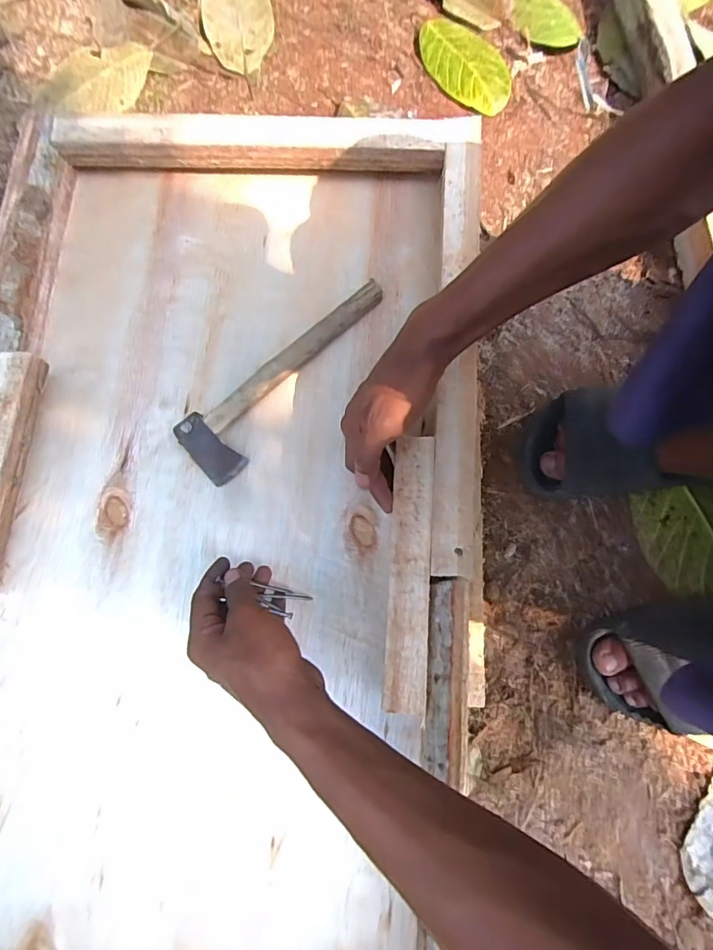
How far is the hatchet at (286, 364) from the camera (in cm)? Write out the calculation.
Edge pixels: (187, 454), (382, 291)
Actual size ≈ 26.2 cm
Size in the image = √((382 − 187)² + (454 − 291)²) = 254 px
Focal length ≈ 480 px
Distance = focal length × actual size / size in the image = 480 × 26.2 / 254 = 49.5 cm
